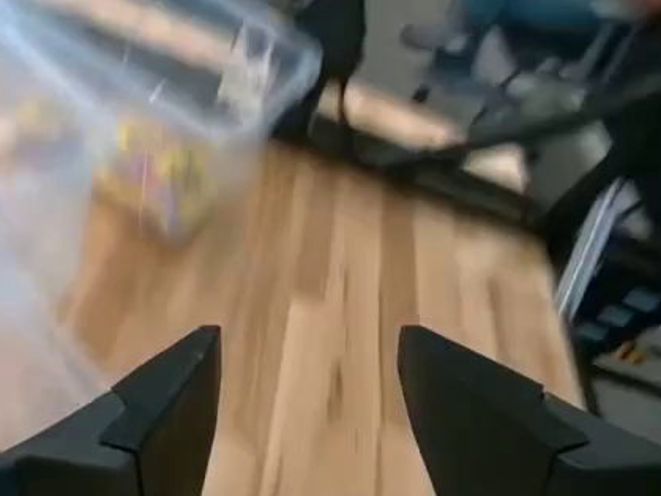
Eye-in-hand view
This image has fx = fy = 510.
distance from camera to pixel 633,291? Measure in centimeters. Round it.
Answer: about 72 cm
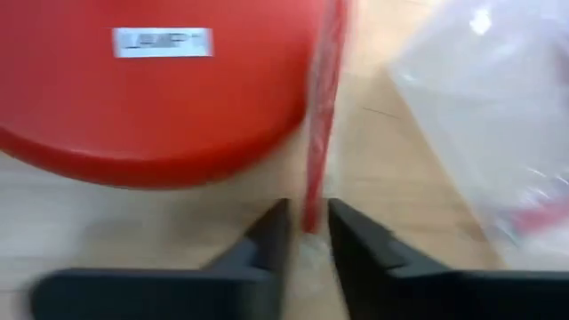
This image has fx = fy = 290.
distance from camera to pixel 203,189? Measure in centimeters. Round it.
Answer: about 11 cm
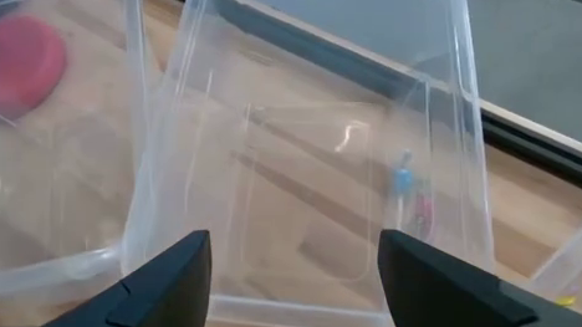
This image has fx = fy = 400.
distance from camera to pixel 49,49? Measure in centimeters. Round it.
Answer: about 47 cm
